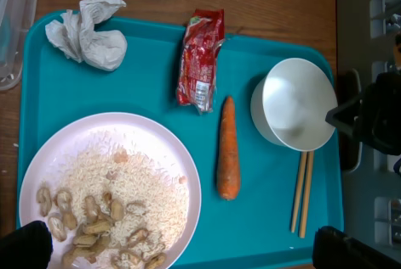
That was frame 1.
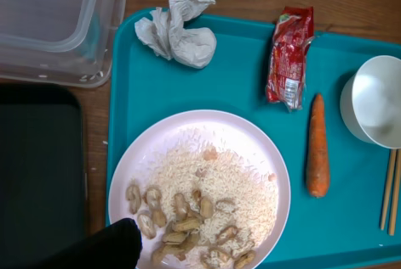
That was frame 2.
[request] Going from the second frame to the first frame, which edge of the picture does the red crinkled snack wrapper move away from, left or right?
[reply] Right
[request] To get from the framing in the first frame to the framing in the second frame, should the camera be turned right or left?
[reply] Left
